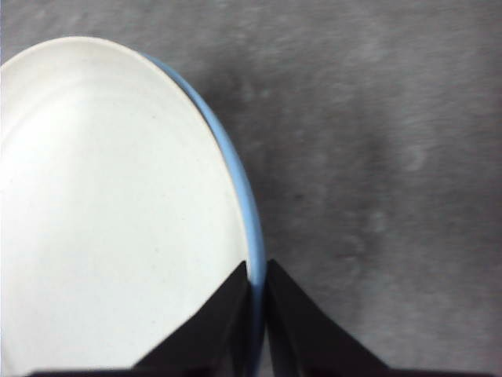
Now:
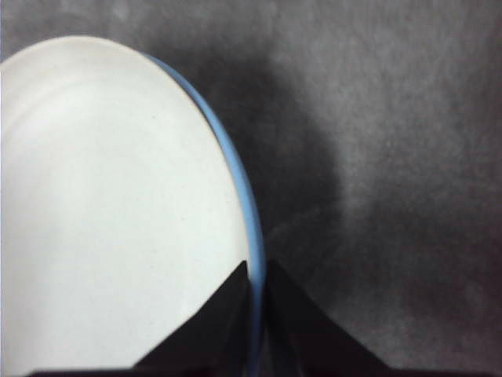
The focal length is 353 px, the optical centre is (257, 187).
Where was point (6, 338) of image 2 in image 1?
out of view
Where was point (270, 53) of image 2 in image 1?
hidden
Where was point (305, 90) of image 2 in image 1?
hidden
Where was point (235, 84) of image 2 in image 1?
hidden
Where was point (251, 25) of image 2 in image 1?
hidden
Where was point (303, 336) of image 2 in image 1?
on the gripper
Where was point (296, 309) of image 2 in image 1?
on the gripper
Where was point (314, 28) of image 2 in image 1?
hidden
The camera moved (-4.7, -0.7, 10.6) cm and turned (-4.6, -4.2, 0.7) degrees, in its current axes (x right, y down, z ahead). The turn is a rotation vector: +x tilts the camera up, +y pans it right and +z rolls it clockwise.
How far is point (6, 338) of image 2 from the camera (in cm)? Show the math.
Same point in image 1: out of view, so can't triangulate
Estimated depth: about 17.8 cm
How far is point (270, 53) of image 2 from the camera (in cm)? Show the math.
Same point in image 1: hidden, so can't triangulate
Estimated depth: about 17.0 cm
